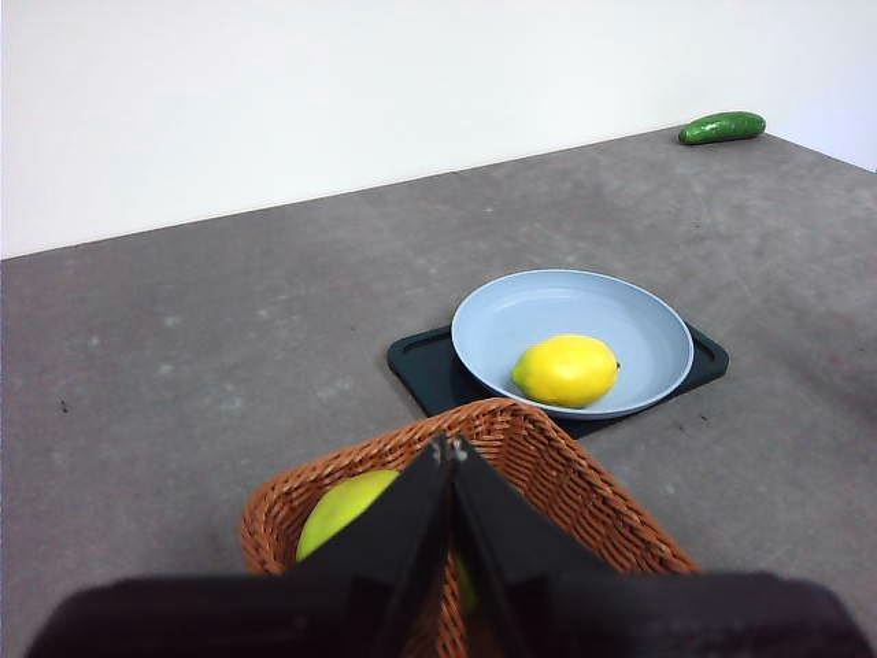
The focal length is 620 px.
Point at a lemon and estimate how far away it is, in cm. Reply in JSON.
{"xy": [570, 369], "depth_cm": 47.4}
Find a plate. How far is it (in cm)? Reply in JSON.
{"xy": [518, 309], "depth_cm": 60.8}
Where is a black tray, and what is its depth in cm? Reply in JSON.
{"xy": [421, 359], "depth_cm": 54.6}
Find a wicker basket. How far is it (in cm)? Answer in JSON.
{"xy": [518, 439], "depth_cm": 40.8}
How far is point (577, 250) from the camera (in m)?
0.72
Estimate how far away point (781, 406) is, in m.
0.51
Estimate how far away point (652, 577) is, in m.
0.06
